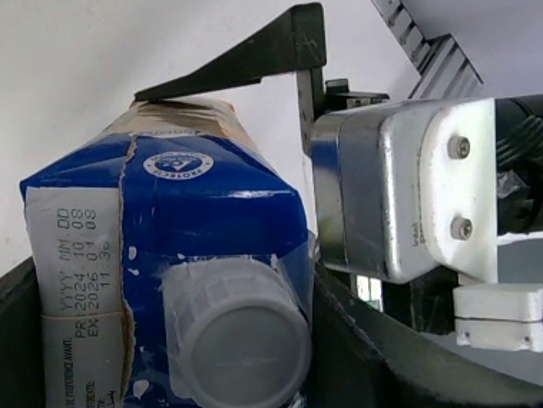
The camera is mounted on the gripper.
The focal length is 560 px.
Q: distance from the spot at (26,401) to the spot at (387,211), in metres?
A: 0.087 metres
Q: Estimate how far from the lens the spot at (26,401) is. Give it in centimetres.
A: 10.9 centimetres
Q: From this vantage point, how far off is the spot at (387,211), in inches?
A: 5.1 inches
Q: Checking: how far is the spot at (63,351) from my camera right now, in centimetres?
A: 11.6 centimetres
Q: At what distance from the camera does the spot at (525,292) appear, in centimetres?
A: 13.6 centimetres
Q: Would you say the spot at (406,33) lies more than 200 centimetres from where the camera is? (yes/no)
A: no
